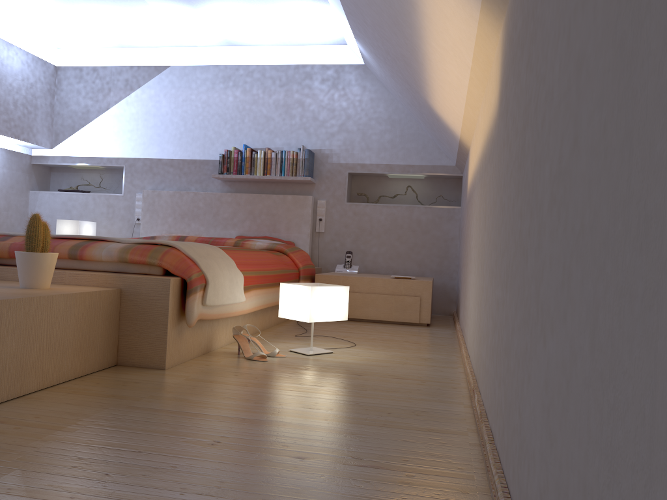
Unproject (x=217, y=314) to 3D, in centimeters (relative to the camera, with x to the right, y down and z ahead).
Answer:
(-52, 29, 261)

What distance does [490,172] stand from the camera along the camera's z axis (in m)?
1.98

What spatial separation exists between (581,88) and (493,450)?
94cm

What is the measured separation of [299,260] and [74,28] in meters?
3.09

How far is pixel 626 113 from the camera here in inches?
20.1

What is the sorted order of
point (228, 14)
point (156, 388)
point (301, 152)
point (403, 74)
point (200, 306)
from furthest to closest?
1. point (301, 152)
2. point (228, 14)
3. point (403, 74)
4. point (200, 306)
5. point (156, 388)

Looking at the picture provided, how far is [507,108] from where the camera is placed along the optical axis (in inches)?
60.9

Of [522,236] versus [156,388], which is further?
[156,388]

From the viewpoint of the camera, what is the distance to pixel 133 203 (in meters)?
5.59

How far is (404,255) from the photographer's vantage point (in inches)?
201

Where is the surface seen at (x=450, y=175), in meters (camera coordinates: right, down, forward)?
(1.02, -0.65, 5.05)

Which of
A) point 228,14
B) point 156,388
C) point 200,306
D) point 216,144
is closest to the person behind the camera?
point 156,388

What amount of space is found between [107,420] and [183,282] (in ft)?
2.80

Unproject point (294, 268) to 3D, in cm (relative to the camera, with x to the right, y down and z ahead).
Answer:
(-27, 13, 403)

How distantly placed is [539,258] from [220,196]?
464 cm

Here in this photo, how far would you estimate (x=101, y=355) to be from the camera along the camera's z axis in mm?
2184

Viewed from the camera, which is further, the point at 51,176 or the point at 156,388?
the point at 51,176

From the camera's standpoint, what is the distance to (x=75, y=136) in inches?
225

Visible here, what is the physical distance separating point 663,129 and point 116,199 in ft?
18.8

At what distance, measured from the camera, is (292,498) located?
1.15m

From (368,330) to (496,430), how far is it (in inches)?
93.7

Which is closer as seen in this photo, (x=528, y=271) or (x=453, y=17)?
(x=528, y=271)

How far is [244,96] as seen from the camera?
5398 millimetres
